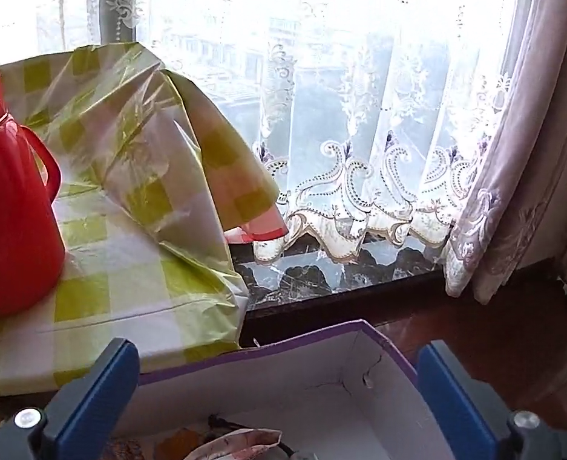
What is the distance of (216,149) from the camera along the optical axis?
482mm

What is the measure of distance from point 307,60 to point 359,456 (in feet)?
2.441

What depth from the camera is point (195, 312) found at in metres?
0.311

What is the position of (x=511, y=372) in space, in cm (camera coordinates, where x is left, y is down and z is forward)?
(-77.4, 47.7, 102.3)

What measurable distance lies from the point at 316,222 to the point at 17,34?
903mm

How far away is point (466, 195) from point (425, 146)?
0.222m

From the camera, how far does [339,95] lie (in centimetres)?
83.7

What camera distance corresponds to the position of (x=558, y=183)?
3.198 ft

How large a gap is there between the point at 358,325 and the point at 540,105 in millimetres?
757

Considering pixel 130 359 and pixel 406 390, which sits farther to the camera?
pixel 406 390

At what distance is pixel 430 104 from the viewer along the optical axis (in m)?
0.920

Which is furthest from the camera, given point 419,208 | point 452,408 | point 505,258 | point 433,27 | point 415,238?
point 415,238

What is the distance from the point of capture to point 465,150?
1.019m

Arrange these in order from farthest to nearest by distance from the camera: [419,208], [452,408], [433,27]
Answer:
[419,208] → [433,27] → [452,408]

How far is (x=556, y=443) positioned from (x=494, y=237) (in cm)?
105.7

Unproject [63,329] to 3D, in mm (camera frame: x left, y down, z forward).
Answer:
(192, 86, 277)

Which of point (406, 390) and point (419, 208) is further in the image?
point (419, 208)

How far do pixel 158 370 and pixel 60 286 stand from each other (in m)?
0.137

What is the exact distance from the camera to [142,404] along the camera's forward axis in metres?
0.302

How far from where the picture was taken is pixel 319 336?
1.133ft

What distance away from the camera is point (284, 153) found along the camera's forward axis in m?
0.880

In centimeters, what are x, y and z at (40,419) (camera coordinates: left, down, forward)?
(5.6, 4.4, 6.4)

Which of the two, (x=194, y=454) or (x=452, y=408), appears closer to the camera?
(x=452, y=408)
